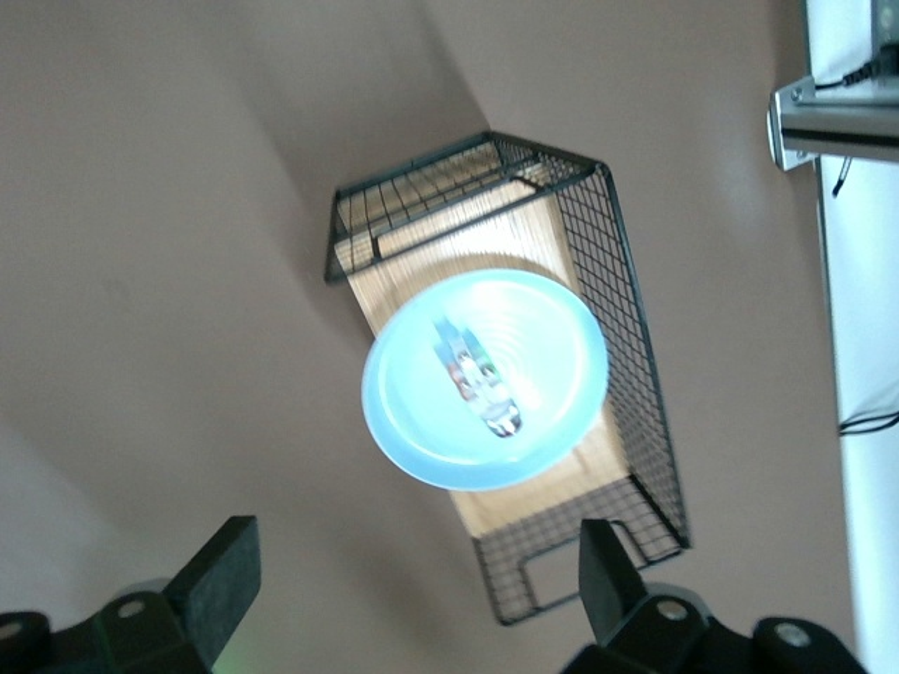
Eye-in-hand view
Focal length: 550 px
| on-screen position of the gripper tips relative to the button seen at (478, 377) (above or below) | below |
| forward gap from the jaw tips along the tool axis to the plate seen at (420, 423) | 0.26 meters |
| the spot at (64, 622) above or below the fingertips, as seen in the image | below |
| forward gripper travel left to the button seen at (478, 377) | 0.21 meters |
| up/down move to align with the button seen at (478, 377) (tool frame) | 0.02 meters up |
